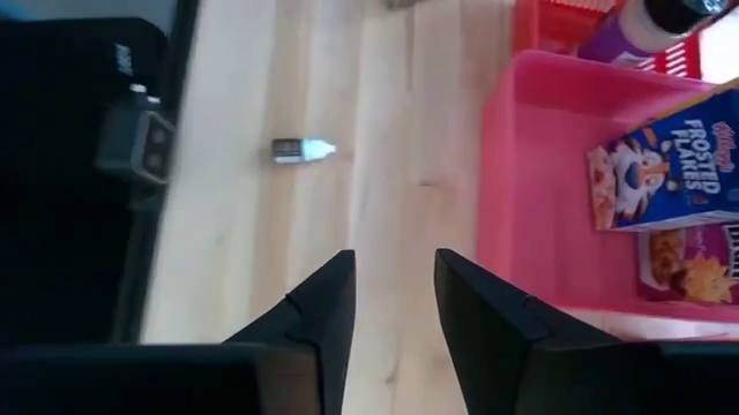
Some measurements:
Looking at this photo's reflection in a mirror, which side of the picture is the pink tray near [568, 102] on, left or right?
left
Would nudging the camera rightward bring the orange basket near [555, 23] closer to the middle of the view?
yes
